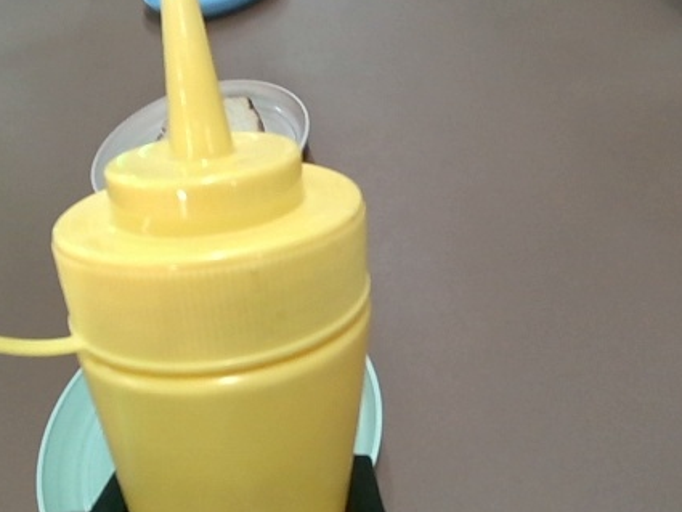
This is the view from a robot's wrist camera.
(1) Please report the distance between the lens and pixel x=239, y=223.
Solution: 94mm
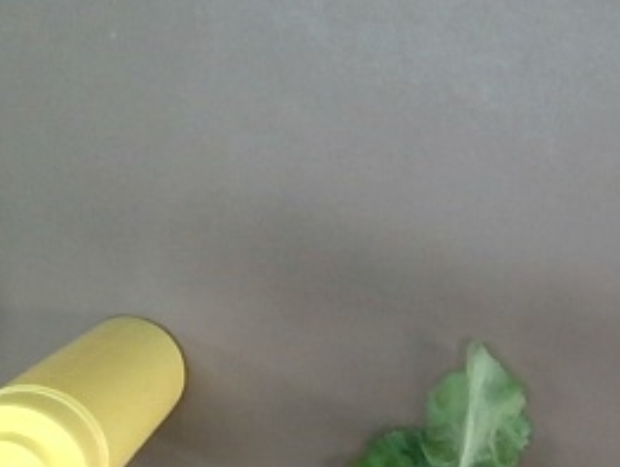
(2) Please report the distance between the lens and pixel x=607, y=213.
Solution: 493mm
